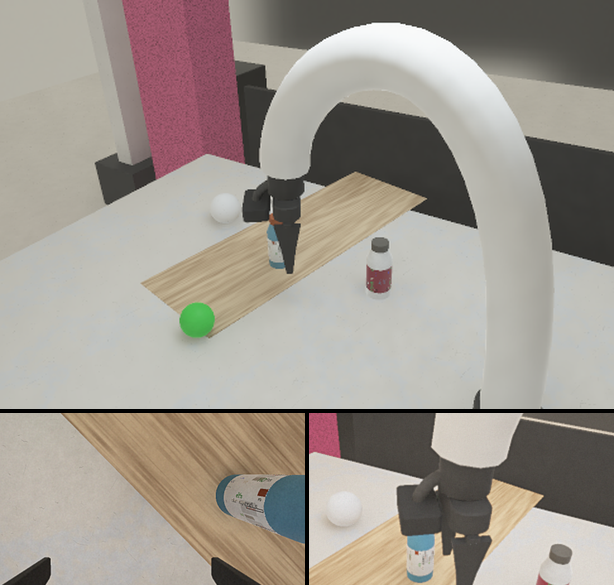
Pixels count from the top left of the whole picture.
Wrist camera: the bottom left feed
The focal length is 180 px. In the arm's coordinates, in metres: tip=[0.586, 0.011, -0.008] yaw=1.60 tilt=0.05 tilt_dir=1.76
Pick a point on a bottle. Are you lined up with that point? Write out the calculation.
Bottle: at (277, 503)
Going straight down, the gripper lands at: (126, 520)
Error right in the picture ≈ 0.091 m
Error up in the picture ≈ 0.027 m
Picture right, in the arm's axes = (cos(yaw), sin(yaw)) = (cos(1.60), sin(1.60)) = (-0.029, 1.000)
Picture up, in the arm's axes = (-sin(yaw), cos(yaw)) = (-1.000, -0.029)
Move = error right * picture right + error up * picture up = 0.091 * (-0.029, 1.000) + 0.027 * (-1.000, -0.029) = (-0.030, 0.090) m
New position = tip + move = (0.586, 0.011) + (-0.030, 0.090) = (0.556, 0.101) m
Length of the move = sqrt((-0.030)^2 + 0.090^2) = 0.095 m
Lined up (within 0.02 m)? 0.095 >= 0.02, so no
